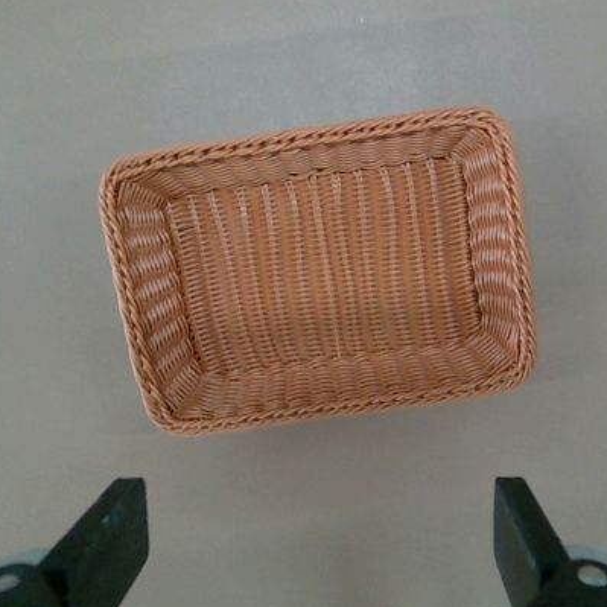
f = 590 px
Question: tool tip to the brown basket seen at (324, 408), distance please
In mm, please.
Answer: 349

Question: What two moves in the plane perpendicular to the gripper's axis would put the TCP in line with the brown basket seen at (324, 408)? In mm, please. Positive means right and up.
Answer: (-20, -88)

